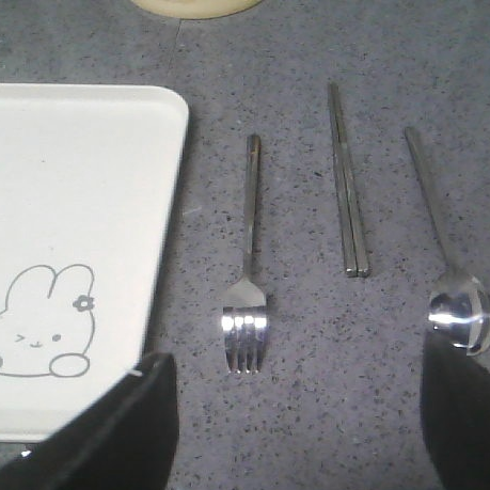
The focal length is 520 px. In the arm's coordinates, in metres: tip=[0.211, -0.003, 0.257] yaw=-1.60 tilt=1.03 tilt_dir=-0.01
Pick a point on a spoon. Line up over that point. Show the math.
Spoon: at (460, 304)
Going straight down, the gripper lands: below the image
Offset right in the image: about 0.086 m
Offset up in the image: about 0.113 m
Image right, in the arm's axes = (cos(yaw), sin(yaw)) = (cos(-1.60), sin(-1.60)) = (-0.029, -1.000)
Image up, in the arm's axes = (-sin(yaw), cos(yaw)) = (1.000, -0.029)
Move = offset right * image right + offset up * image up = 0.086 * (-0.029, -1.000) + 0.113 * (1.000, -0.029) = (0.111, -0.089) m
Target = tip + move = (0.211, -0.003) + (0.111, -0.089) = (0.322, -0.092) m
Length of the move = sqrt(0.111^2 + (-0.089)^2) = 0.142 m
Lined up before moving (within 0.02 m)? 0.142 >= 0.02, so no
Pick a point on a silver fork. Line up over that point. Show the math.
Silver fork: at (245, 301)
Going straight down, the gripper lands: below the image
Offset right in the image: about -0.037 m
Offset up in the image: about 0.116 m
Image right, in the arm's axes = (cos(yaw), sin(yaw)) = (cos(-1.60), sin(-1.60)) = (-0.029, -1.000)
Image up, in the arm's axes = (-sin(yaw), cos(yaw)) = (1.000, -0.029)
Move = offset right * image right + offset up * image up = -0.037 * (-0.029, -1.000) + 0.116 * (1.000, -0.029) = (0.117, 0.034) m
Target = tip + move = (0.211, -0.003) + (0.117, 0.034) = (0.328, 0.031) m
Length of the move = sqrt(0.117^2 + 0.034^2) = 0.122 m
Lined up before moving (within 0.02 m)? 0.122 >= 0.02, so no
